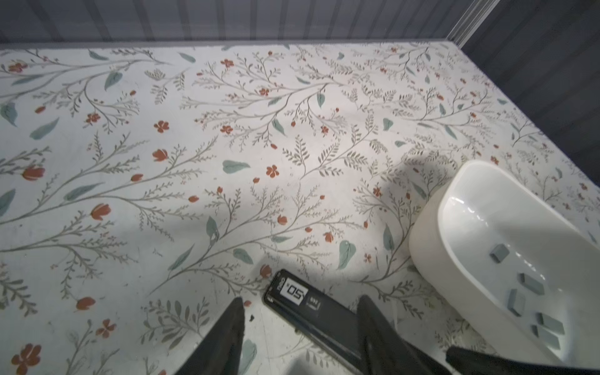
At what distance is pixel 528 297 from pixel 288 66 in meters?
0.45

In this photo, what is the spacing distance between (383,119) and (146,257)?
0.37 meters

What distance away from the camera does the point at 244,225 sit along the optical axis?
225mm

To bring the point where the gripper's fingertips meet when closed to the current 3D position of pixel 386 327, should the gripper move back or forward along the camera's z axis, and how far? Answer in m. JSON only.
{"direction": "back", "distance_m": 0.020}

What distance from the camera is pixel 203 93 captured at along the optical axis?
0.960ft

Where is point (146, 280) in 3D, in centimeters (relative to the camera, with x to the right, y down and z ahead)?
(-13.5, 7.7, 18.5)

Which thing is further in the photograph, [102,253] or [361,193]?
[361,193]

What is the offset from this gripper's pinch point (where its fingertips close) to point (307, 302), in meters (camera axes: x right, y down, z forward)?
(0.006, 0.037, 0.077)

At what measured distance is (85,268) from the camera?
0.18m

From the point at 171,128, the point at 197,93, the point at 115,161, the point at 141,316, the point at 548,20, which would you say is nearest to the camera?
the point at 141,316

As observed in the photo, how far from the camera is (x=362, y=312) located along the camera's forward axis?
0.09 meters

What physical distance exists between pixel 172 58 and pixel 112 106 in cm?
11.1

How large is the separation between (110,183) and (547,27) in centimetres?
85.0

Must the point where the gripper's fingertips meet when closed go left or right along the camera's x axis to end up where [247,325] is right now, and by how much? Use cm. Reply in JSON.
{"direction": "left", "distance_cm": 4.6}

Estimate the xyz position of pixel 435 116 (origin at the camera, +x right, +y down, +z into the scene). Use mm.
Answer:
(254, -125, 396)

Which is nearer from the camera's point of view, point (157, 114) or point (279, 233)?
point (279, 233)

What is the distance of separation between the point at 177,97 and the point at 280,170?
6.55 inches

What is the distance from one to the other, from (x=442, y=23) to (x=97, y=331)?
0.85m

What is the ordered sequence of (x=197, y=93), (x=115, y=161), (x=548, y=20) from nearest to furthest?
1. (x=115, y=161)
2. (x=197, y=93)
3. (x=548, y=20)

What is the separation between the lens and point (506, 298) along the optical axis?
0.25 meters

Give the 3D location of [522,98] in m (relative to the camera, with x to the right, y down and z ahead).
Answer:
(0.558, -0.210, 0.528)

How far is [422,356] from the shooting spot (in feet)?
0.51

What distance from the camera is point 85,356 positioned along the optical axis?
0.16 metres

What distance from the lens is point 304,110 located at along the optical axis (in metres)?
0.32

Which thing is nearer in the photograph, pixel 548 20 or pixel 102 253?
pixel 102 253

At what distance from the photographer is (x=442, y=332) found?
0.22 meters

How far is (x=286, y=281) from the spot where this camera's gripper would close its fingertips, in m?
0.09
